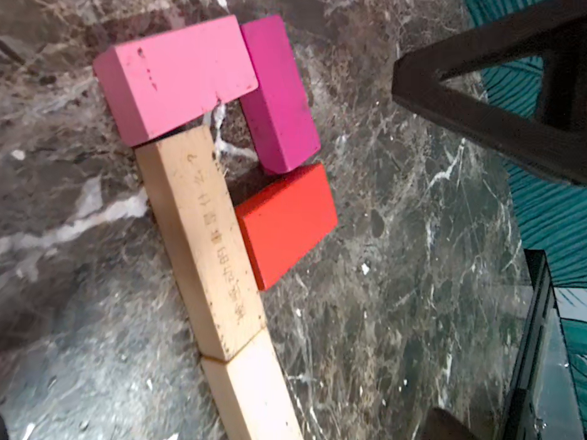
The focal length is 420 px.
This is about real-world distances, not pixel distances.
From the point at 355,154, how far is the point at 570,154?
0.119 metres

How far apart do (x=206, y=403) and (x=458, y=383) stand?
0.260 meters

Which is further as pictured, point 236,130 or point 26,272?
point 236,130

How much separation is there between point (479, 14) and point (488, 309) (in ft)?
1.047

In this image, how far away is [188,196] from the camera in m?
0.137

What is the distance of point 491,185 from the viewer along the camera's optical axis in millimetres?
474

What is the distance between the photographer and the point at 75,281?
0.119 meters

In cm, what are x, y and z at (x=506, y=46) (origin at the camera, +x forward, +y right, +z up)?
(16.4, 7.3, 5.8)

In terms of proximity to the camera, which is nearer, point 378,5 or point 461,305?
point 378,5

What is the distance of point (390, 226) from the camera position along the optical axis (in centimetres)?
29.0

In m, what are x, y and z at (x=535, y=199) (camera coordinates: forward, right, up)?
(0.605, 0.294, 0.027)

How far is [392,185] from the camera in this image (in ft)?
0.973

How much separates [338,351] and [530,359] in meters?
0.372

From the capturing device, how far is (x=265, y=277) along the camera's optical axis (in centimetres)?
16.7

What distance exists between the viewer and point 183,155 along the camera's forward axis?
0.137 metres

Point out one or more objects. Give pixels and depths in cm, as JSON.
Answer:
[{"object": "magenta block", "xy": [275, 93], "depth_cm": 17.8}, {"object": "pink block", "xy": [175, 78], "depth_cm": 13.4}, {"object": "red block", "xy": [286, 224], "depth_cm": 17.8}]

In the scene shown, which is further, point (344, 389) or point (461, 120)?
point (344, 389)

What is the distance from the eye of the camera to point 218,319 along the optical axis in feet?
0.479
